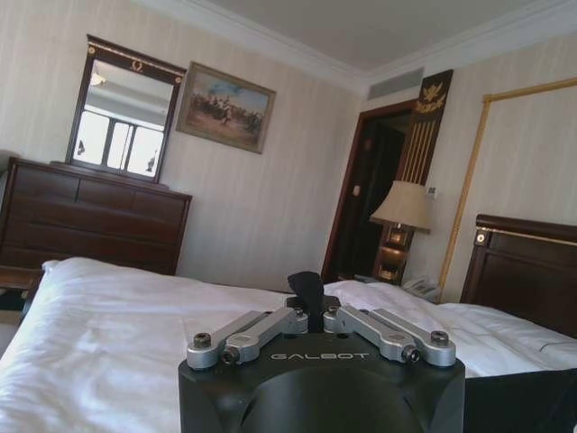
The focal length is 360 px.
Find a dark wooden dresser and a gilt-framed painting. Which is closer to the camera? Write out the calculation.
Dark wooden dresser: pixel (63, 211), depth ≈ 238.2 cm
Gilt-framed painting: pixel (225, 108), depth ≈ 317.8 cm
Depths: 238.2 < 317.8
Closer: dark wooden dresser
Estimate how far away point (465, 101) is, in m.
2.514
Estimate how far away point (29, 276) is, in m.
1.119
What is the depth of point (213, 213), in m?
3.275
